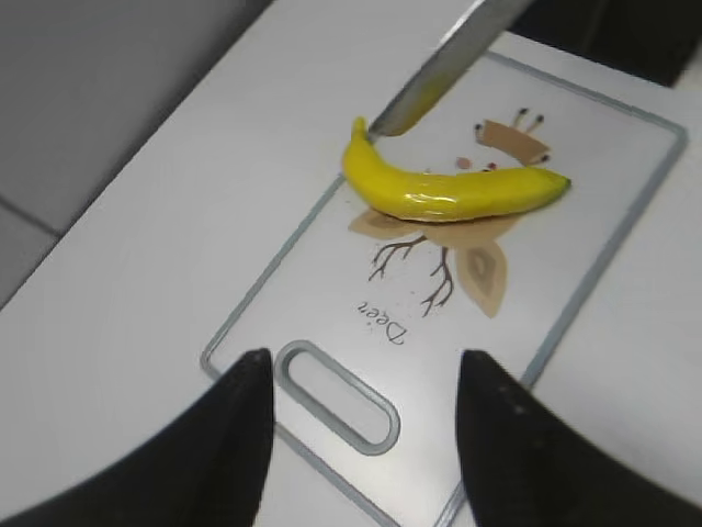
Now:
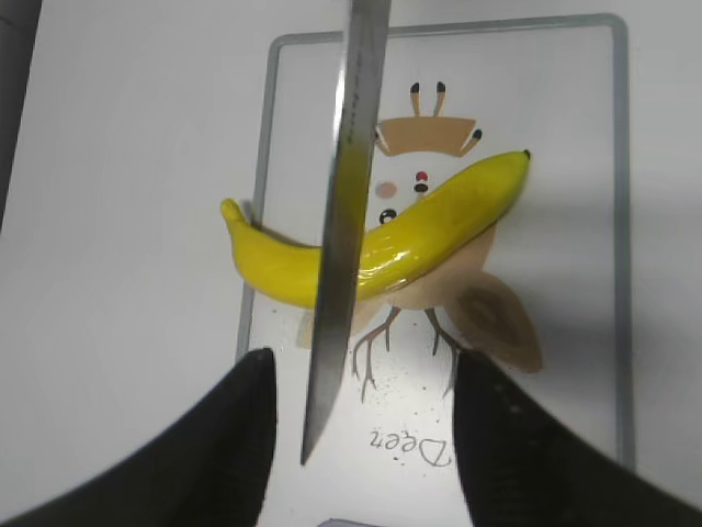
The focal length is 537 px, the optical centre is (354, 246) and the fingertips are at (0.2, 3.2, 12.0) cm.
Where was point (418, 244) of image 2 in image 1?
[462, 197]
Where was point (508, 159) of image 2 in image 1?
[553, 177]
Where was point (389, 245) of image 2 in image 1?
[442, 186]
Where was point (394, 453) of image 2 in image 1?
[369, 320]
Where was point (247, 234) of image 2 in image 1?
[361, 143]
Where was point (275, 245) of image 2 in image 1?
[375, 158]
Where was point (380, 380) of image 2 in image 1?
[387, 274]
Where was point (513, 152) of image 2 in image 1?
[560, 175]
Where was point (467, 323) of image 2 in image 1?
[464, 267]
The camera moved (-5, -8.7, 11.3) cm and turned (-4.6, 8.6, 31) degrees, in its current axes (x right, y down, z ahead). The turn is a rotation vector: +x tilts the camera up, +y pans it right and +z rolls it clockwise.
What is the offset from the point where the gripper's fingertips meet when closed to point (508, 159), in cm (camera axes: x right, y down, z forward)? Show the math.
In image 1: (553, 177)
Lens distortion: small
Corrected for the turn = (553, 177) rotated by (4.6, -8.6, -31) degrees = (399, 67)
Disparity in x = 399 - 508 = -109 px
Pixels from centre = 399 - 354 = 45 px
Depth = (focal length × move right - pixels from centre × move ahead) / disparity = (537 × (-5) - 45 × 11.3) / (-109) = (-2685 - 508.5) / (-109) = -3193.5 / (-109) = 29.3 cm
Right of the camera = (x - centre x) × depth / focal length = (508 - 354) × 29.3 / 537 = 8.4 cm
Down from the camera = (y - centre y) × depth / focal length = (159 - 246) × 29.3 / 537 = -4.7 cm
Offset = (right, down, depth) - fingertips = (8.4, -4.7, 29.3) - (0.2, 3.2, 12.0) = (8.2, -7.9, 17.3) cm
Between the fingers? no
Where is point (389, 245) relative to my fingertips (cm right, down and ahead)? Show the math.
In image 1: (442, 186)
Lens distortion: small
Corrected for the turn = (442, 186) rotated by (4.6, -8.6, -31) degrees = (310, 129)
Disparity in y = 129 - 245 = -116 px
Pixels from centre = 129 - 246 = -117 px
Depth = (focal length × move down - pixels from centre × move ahead) / disparity = (537 × (-8.7) - (-117) × 11.3) / (-116) = (-4671.9 - (-1322.1)) / (-116) = -3349.8 / (-116) = 28.9 cm
Right of the camera = (x - centre x) × depth / focal length = (389 - 354) × 28.9 / 537 = 1.9 cm
Down from the camera = (y - centre y) × depth / focal length = (245 - 246) × 28.9 / 537 = -0.1 cm
Offset = (right, down, depth) - fingertips = (1.9, -0.1, 28.9) - (0.2, 3.2, 12.0) = (1.7, -3.3, 16.9) cm
Between the fingers? no
